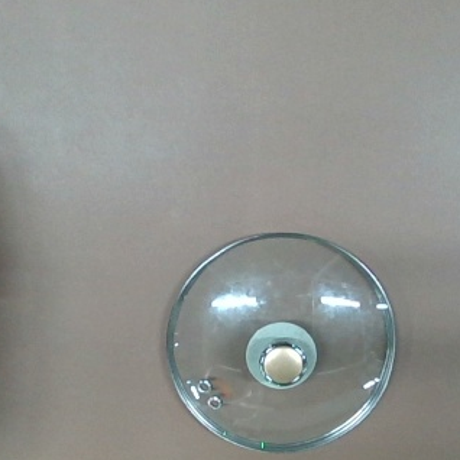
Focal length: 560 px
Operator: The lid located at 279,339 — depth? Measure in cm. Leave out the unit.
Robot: 55.5
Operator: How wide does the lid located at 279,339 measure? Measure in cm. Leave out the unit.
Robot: 23.8
